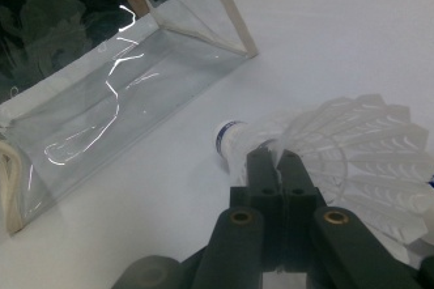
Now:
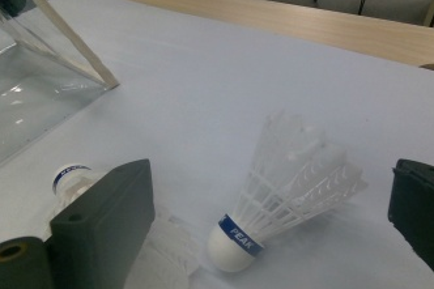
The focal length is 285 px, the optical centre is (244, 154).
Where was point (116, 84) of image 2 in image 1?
[257, 53]
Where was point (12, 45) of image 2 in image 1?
[156, 29]
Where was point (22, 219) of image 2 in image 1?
[180, 173]
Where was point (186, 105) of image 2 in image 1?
[337, 68]
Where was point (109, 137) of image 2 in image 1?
[255, 102]
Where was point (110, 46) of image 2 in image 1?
[244, 21]
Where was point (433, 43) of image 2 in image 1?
out of view
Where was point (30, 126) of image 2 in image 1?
[178, 93]
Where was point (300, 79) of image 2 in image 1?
out of view
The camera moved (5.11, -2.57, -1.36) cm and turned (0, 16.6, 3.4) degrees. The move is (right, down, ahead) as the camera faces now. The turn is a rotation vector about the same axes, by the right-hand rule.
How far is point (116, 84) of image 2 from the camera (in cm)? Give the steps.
In image 1: (257, 53)
Lens distortion: small
Without the rotation = (257, 53) rotated by (0, -16.6, -3.4) degrees = (167, 52)
Disparity in x = 167 - 116 = 51 px
Pixels from centre = 167 - 244 = -77 px
Depth = (focal length · move right - pixels from centre · move ahead) / disparity = (285 · 5.11 - (-77) · (-1.36)) / 51 = (1456.35 - 104.72) / 51 = 1351.63 / 51 = 26.5 cm
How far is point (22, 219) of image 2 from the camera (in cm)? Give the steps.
In image 1: (180, 173)
Lens distortion: small
Without the rotation = (180, 173) rotated by (0, -16.6, -3.4) degrees = (86, 182)
Disparity in x = 86 - 22 = 64 px
Pixels from centre = 86 - 244 = -158 px
Depth = (focal length · move right - pixels from centre · move ahead) / disparity = (285 · 5.11 - (-158) · (-1.36)) / 64 = (1456.35 - 214.88) / 64 = 1241.47 / 64 = 19.4 cm
